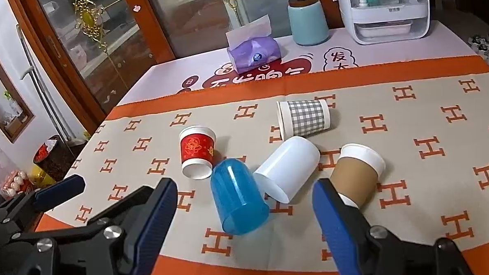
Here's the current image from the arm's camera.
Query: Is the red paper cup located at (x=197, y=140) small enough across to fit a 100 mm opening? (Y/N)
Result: Y.
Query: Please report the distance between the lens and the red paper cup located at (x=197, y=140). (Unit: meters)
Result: 0.444 m.
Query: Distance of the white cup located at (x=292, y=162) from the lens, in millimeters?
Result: 354 mm.
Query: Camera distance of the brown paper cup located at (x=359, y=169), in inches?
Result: 11.5 in.
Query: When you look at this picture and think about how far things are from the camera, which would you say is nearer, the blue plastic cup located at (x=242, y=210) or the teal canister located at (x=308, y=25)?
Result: The blue plastic cup.
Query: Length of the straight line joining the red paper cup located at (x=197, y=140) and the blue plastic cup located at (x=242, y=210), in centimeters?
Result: 17.7 cm.
